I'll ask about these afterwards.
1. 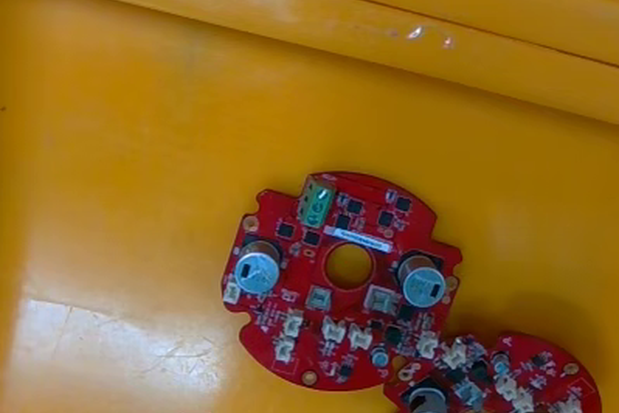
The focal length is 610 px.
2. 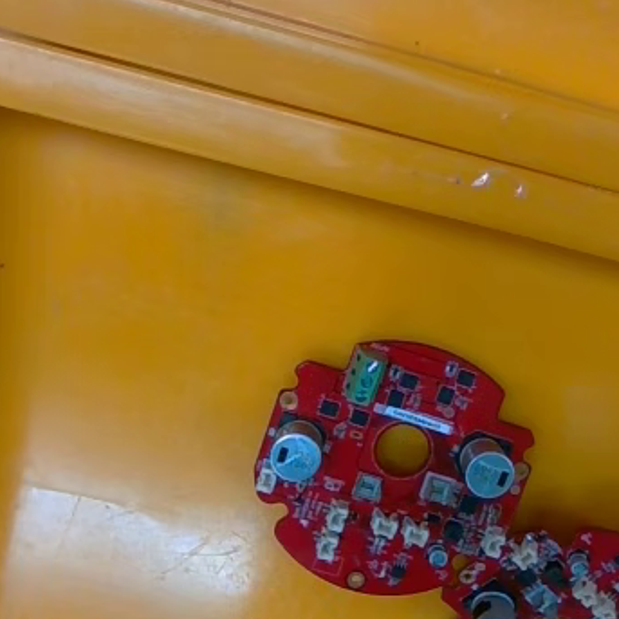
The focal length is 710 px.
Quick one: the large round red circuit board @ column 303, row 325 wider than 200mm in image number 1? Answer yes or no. no
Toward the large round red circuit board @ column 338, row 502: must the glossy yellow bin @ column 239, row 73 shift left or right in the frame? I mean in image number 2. right
